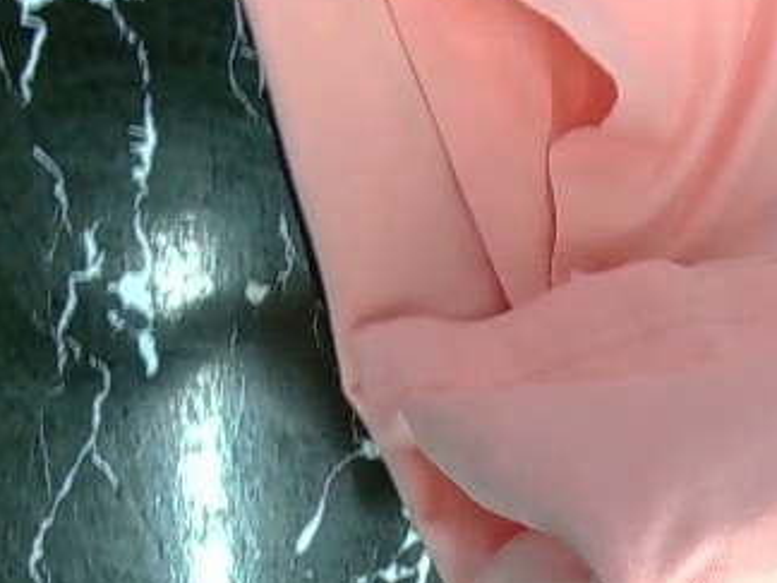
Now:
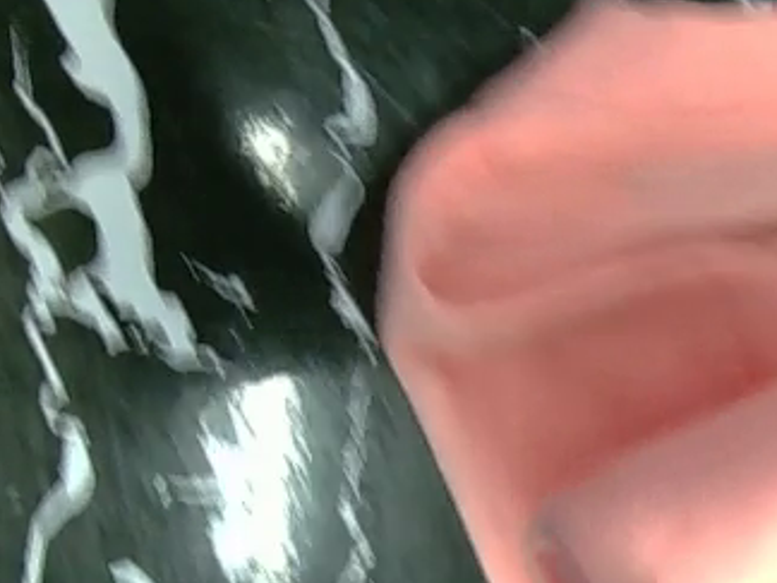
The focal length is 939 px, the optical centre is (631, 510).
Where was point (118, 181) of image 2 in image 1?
out of view
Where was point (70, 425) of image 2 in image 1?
out of view
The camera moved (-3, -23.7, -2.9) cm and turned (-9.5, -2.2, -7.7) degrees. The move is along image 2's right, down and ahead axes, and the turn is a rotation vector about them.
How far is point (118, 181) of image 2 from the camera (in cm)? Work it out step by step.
Same point in image 1: out of view, so can't triangulate
Estimated depth ≈ 14.8 cm
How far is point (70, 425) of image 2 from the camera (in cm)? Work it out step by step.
Same point in image 1: out of view, so can't triangulate
Estimated depth ≈ 16.2 cm
